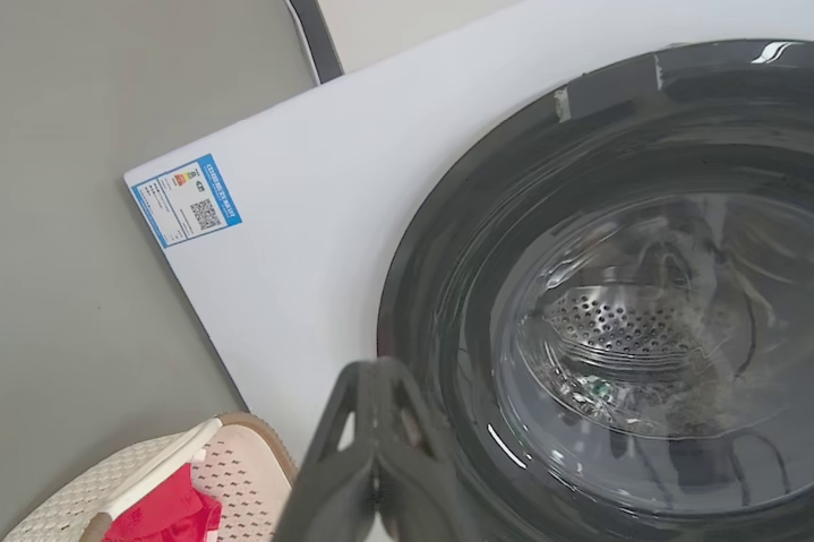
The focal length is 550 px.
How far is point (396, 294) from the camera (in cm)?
47.8
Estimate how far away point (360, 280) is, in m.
0.507
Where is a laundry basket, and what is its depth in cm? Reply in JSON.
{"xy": [245, 472], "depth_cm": 51.7}
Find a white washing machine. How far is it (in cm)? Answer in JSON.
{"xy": [693, 209], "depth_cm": 41.3}
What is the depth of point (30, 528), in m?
0.378
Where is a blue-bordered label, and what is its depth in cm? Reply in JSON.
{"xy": [185, 200], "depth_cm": 52.3}
